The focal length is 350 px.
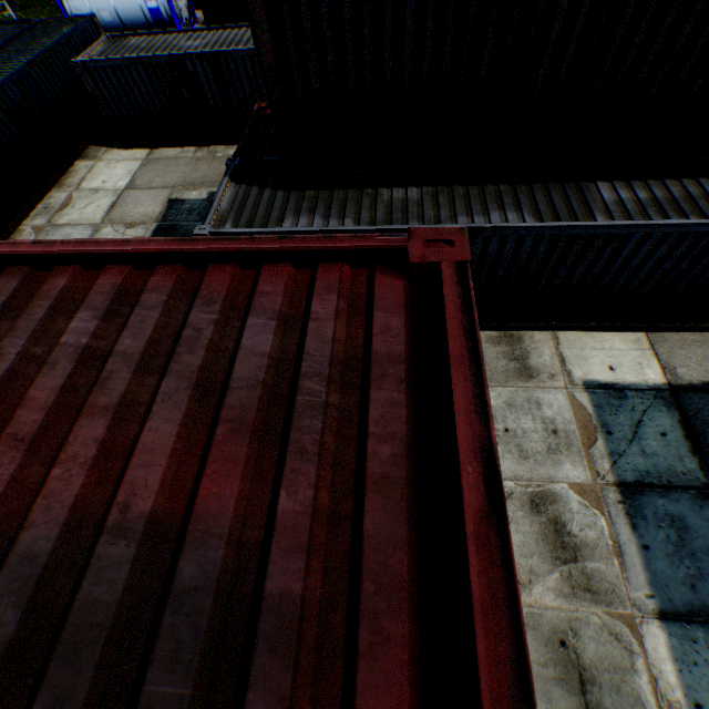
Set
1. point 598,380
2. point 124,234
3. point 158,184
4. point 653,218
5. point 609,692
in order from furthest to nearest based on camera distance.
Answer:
point 158,184 > point 124,234 > point 598,380 > point 653,218 > point 609,692

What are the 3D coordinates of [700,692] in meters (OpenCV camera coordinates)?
(4.93, 4.82, 5.05)

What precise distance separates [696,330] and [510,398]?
189 inches

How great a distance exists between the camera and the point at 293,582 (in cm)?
110

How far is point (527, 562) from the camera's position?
604 centimetres

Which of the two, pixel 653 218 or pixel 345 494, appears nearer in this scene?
pixel 345 494

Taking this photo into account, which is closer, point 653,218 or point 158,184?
point 653,218

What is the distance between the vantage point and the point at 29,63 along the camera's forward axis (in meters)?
12.7

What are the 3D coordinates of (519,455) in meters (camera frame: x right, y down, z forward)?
(3.25, 2.00, 7.00)

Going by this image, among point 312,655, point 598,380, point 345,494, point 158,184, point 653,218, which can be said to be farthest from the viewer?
point 158,184

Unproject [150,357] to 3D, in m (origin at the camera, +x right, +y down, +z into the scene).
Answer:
(-0.94, 0.01, 1.63)

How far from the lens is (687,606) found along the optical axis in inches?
219

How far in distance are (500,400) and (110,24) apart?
102 feet

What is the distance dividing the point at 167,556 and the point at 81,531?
347 millimetres

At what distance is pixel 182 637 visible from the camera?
1.04 meters

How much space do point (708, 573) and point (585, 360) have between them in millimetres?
4127

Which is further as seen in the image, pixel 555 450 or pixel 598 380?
pixel 598 380

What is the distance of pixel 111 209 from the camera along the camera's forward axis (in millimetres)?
12594

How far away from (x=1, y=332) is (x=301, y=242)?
158 cm

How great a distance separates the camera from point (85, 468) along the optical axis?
4.42ft

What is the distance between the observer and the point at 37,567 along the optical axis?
117 centimetres

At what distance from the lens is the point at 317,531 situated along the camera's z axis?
1.17 meters

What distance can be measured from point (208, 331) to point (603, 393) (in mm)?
8456
